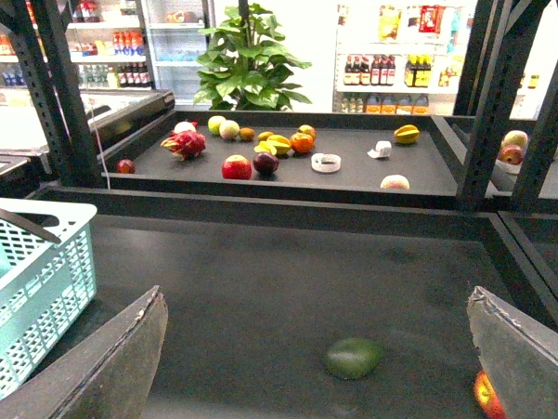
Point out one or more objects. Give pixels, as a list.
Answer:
- mango (487,399)

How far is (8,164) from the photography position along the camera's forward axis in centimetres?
96.9

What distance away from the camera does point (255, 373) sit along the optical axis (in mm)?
581

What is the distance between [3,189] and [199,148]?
608 mm

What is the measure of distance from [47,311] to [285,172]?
808 mm

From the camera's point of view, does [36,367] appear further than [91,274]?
No

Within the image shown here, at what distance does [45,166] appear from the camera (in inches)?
40.56

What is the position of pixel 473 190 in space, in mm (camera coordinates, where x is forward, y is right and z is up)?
(873, 463, 44)

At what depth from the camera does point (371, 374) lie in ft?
1.876

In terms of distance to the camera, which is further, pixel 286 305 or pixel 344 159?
pixel 344 159

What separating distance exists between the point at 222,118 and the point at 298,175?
573mm

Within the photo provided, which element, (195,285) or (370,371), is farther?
(195,285)

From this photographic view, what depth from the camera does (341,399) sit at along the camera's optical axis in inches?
21.26

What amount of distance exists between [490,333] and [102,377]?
87 millimetres

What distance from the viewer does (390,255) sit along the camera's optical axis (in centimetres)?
83.1

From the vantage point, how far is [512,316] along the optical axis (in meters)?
0.084

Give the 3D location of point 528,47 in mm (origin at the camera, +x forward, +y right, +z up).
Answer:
(702, 478, 309)

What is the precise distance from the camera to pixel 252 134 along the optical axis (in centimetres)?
150.1
